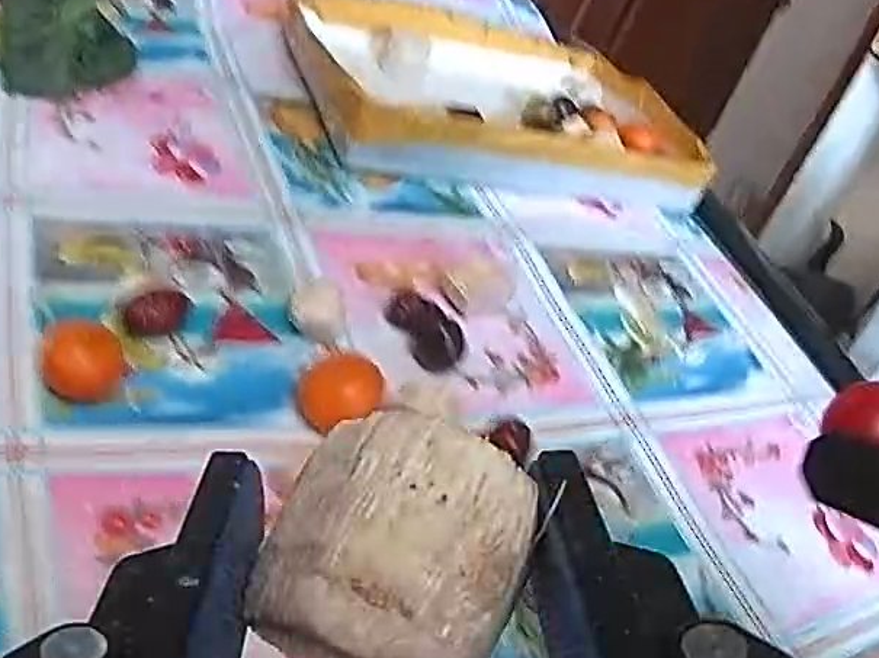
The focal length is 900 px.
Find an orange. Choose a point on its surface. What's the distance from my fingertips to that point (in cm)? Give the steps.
Where the fingertips would meet: at (393, 474), depth ~ 13.1 cm
Orange: at (337, 388), depth ~ 35.9 cm
Ahead = object depth - fingertip depth = 35.9 - 13.1 = 22.8 cm
Right of the fingertips ~ -2.3 cm
Down from the fingertips ~ 2.5 cm
Straight-line distance = sqrt(ahead**2 + right**2 + down**2) = sqrt(22.8**2 + (-2.3)**2 + 2.5**2) = 23.1 cm
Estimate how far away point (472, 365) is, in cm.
43.9
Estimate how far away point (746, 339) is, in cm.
54.3
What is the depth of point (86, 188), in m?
0.444
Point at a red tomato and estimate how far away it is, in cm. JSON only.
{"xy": [878, 414], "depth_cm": 19.6}
